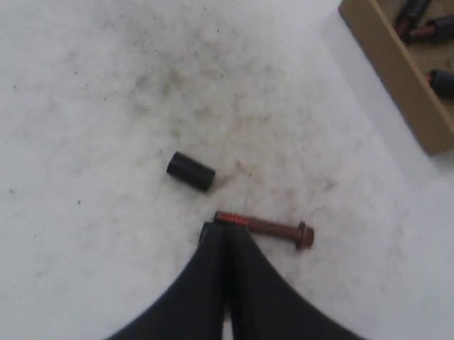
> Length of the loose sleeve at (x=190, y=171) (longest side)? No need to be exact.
Approximately 0.04 m.
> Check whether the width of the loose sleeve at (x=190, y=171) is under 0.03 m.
yes
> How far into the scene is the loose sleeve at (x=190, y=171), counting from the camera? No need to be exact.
Somewhere near 0.25 m.
